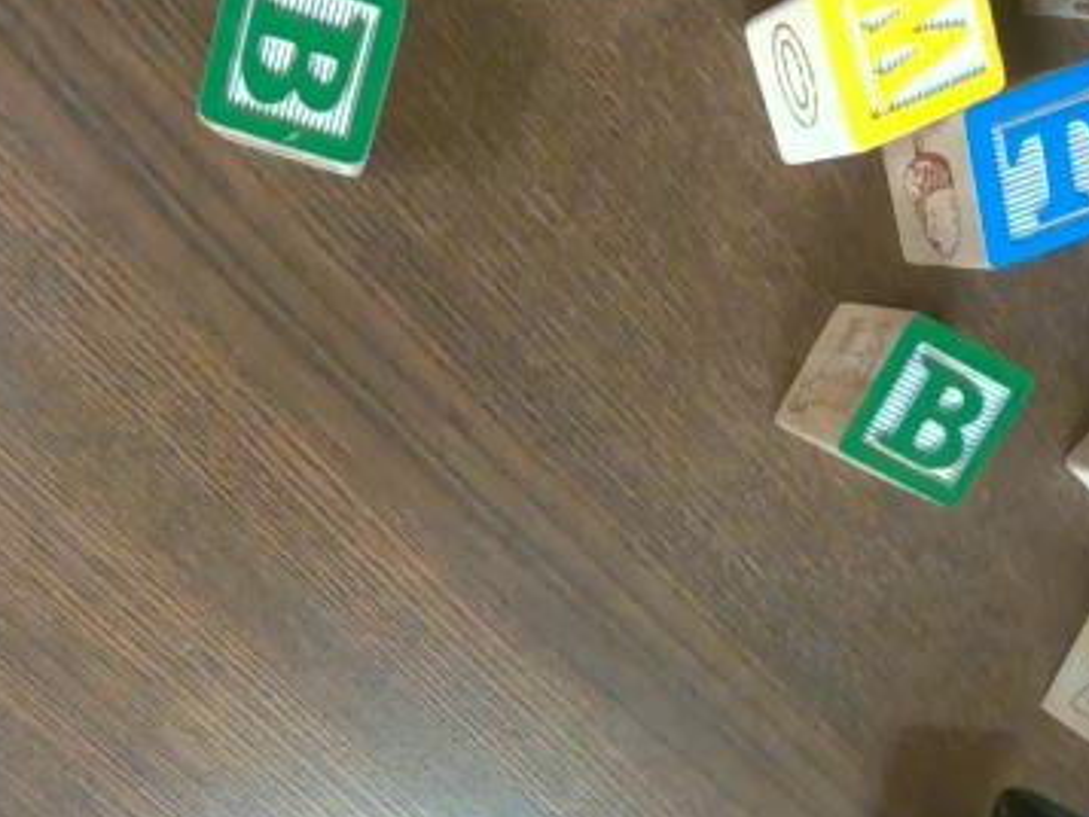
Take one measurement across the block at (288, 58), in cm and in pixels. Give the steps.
Real span ≈ 2.9 cm
Opposite edges: (216, 40), (384, 82)
Span in pixels = √((384 − 216)² + (82 − 40)²) = 173 px
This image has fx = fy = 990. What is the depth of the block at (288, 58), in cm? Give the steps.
Distance = focal length × real span / span in pixels = 990 × 2.9 / 173 = 16.6 cm
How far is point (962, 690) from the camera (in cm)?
24.5
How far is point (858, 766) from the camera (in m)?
0.249
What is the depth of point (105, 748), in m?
0.235
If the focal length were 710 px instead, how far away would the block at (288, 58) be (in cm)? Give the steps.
Distance = focal length × real span / span in pixels = 710 × 2.9 / 173 = 11.9 cm
